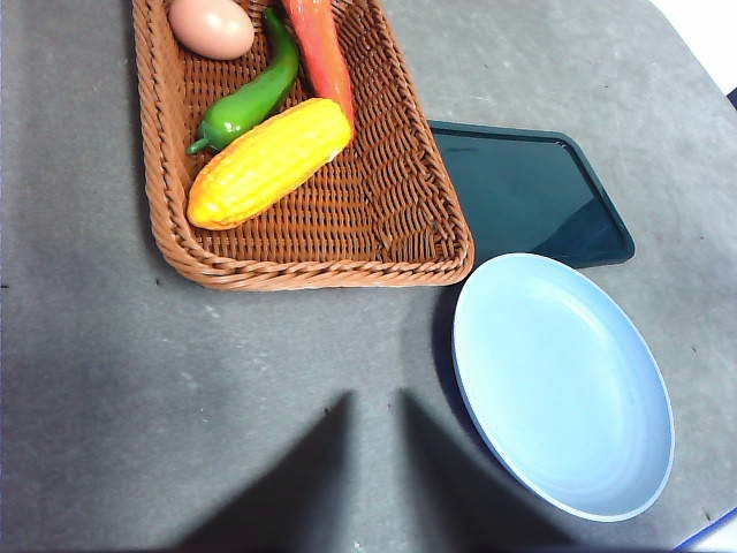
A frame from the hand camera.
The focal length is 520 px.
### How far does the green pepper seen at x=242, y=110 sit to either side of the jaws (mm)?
90 left

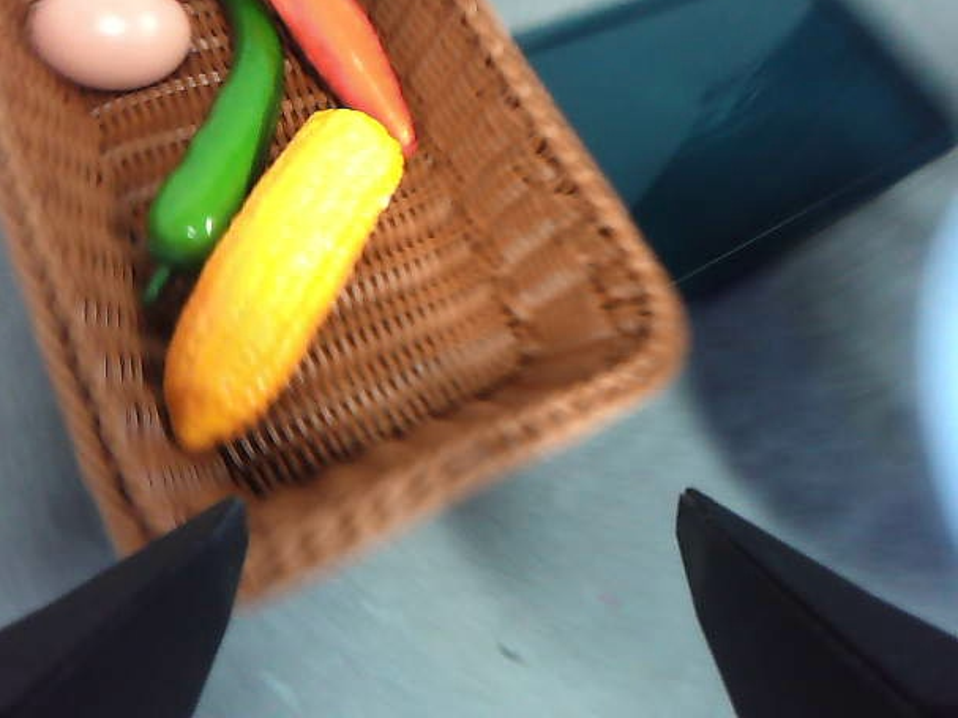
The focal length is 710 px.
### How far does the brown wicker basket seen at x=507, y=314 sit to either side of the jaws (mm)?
17 right

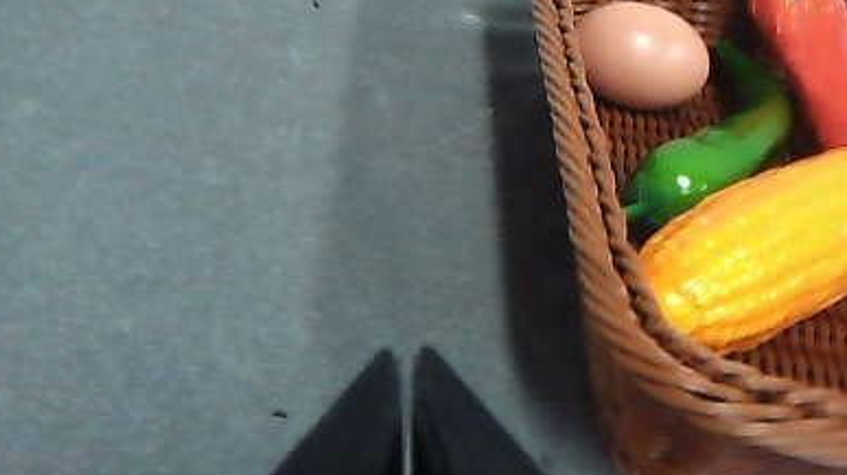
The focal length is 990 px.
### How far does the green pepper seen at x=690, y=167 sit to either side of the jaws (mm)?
96 right

